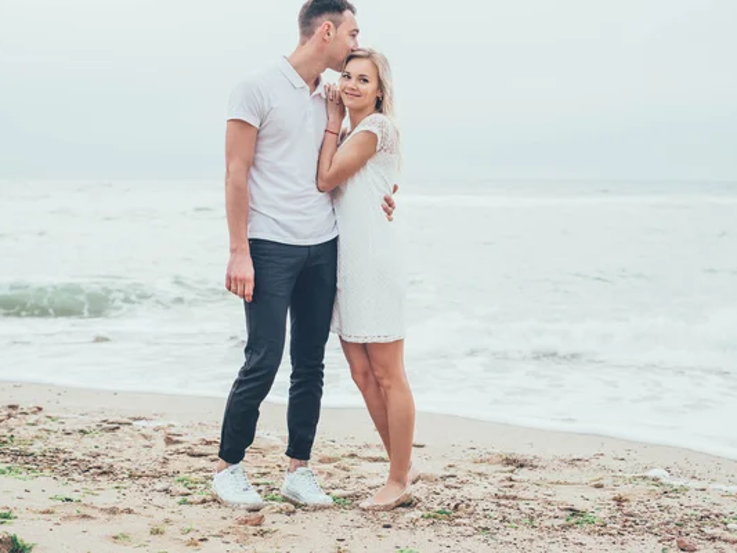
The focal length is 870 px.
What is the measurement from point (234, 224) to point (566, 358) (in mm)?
5405

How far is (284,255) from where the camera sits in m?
3.35

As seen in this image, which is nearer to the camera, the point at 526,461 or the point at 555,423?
the point at 526,461

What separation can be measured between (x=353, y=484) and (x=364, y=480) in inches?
4.3

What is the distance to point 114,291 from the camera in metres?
11.8

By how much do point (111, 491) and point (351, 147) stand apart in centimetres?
175

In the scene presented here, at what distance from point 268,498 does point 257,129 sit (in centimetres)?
155

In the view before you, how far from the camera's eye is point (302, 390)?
365 cm

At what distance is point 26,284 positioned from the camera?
11.8 metres

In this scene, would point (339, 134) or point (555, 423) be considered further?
point (555, 423)

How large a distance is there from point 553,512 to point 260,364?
1.38m

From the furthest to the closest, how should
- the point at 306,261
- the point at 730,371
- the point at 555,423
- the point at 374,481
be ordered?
the point at 730,371, the point at 555,423, the point at 374,481, the point at 306,261

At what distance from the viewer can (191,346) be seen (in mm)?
8385

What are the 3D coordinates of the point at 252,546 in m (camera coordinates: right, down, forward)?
(-0.40, 0.93, 3.00)

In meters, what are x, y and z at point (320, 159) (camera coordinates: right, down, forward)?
(-0.19, -0.46, 3.44)

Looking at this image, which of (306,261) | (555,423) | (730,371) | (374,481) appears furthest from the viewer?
(730,371)

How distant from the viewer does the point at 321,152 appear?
3.45 meters

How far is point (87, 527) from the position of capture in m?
3.08

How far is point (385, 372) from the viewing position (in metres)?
3.55

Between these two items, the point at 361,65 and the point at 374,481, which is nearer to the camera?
the point at 361,65

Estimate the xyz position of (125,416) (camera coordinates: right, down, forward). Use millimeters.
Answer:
(-1556, 897, 5571)

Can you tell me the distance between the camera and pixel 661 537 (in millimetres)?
3345

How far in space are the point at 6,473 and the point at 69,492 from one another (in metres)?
0.43
